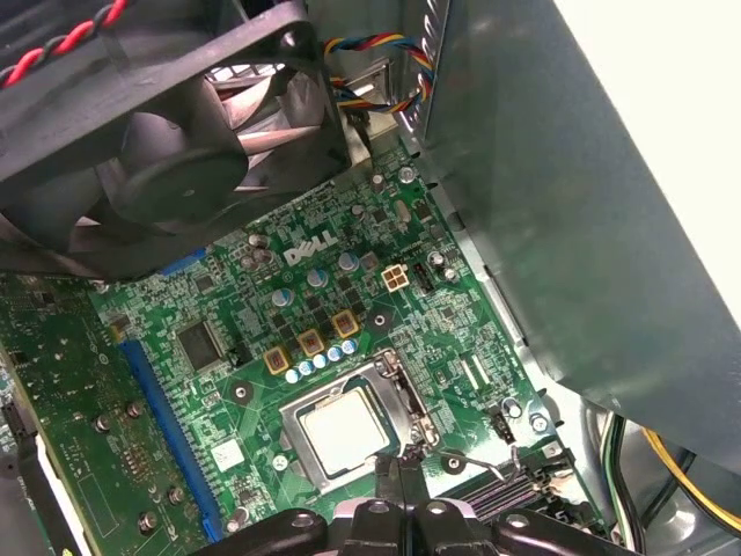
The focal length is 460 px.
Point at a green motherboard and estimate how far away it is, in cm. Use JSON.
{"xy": [330, 336], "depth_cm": 21.8}
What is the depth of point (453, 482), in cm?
21.4
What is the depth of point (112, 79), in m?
0.08
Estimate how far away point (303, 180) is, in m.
0.17
